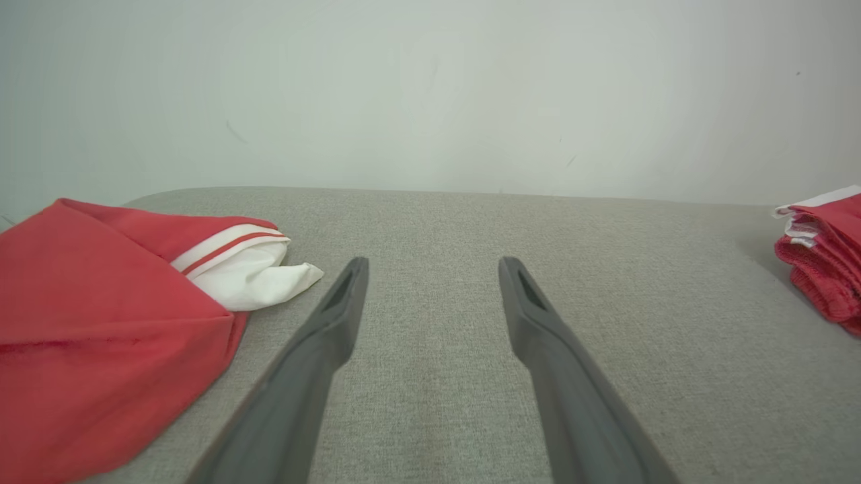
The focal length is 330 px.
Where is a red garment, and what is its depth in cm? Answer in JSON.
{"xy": [121, 340], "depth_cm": 14.4}
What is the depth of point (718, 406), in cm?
18.6
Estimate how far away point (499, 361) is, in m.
0.20
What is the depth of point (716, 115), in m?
0.55
